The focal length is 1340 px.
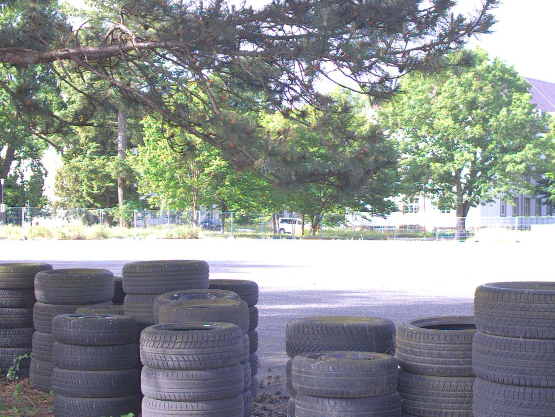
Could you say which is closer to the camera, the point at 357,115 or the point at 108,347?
the point at 108,347

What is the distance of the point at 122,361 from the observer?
9.40m

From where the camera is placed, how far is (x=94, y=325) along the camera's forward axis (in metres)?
9.33

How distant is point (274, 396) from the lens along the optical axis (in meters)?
10.9

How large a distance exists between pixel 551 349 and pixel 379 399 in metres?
0.99

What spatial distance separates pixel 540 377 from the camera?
21.0ft

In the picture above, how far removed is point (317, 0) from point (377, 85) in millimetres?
1991

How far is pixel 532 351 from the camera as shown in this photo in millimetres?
6460

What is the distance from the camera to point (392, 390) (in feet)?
22.7

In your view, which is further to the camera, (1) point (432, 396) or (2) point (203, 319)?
(2) point (203, 319)

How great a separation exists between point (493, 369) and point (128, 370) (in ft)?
11.6

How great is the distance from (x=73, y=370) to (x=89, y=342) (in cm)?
26

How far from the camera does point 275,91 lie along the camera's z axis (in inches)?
399

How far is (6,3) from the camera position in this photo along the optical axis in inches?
474

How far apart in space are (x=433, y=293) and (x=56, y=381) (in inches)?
573

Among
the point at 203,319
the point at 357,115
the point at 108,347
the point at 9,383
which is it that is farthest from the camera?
the point at 9,383

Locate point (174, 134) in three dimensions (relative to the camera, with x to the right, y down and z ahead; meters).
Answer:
(-0.84, -0.60, 11.03)

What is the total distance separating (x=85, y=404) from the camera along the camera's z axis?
936cm

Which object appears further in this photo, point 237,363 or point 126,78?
point 126,78

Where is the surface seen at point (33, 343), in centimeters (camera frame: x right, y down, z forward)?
(-207, 114, 1141)

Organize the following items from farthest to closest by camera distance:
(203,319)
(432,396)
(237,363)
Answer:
(203,319) > (237,363) > (432,396)

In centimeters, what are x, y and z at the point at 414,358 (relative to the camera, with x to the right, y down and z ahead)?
(75, 81, 726)

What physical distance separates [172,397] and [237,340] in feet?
1.67
